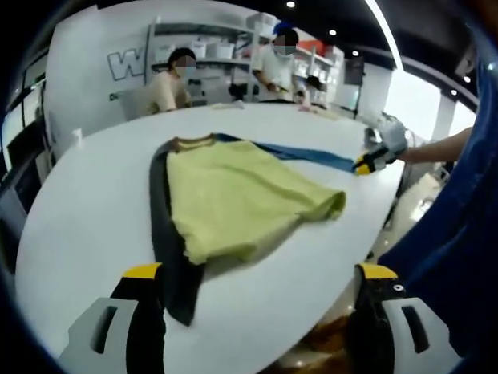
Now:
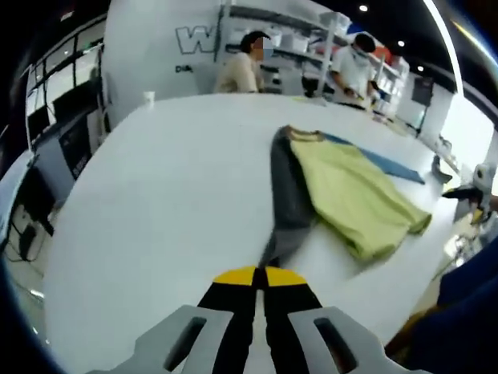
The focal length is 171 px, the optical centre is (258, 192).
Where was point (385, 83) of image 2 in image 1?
[318, 74]
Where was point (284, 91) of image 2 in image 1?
[207, 102]
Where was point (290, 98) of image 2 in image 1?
[208, 107]
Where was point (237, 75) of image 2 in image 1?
[157, 97]
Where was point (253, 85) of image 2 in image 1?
[172, 103]
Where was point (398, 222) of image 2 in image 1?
[283, 211]
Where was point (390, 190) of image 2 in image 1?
[284, 177]
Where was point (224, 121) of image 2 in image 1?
[128, 148]
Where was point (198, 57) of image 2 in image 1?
[129, 81]
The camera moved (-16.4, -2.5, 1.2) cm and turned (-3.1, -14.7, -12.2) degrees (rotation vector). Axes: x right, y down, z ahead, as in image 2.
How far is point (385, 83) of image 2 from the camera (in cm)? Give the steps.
In image 1: (318, 74)
Lens distortion: too large to triangulate
Depth ≈ 248.8 cm
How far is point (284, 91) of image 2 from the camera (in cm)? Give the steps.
In image 1: (207, 102)
Lens distortion: too large to triangulate
Depth ≈ 152.4 cm
